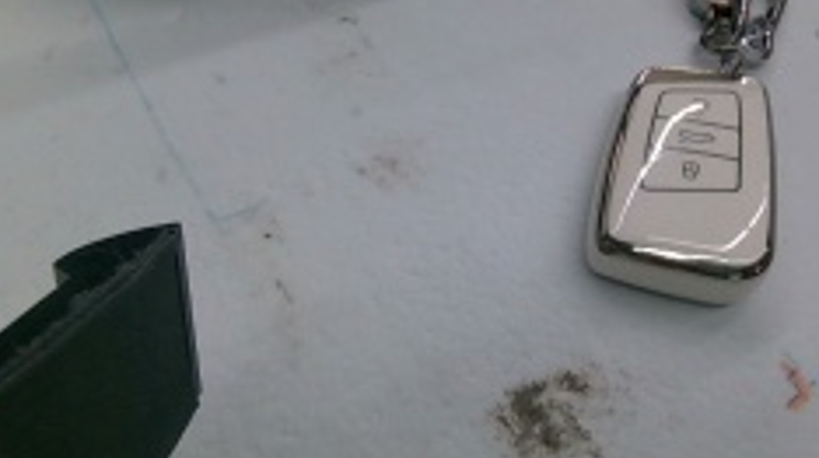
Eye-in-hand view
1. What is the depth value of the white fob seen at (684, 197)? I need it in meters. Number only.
0.176
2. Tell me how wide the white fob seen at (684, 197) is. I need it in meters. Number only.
0.039
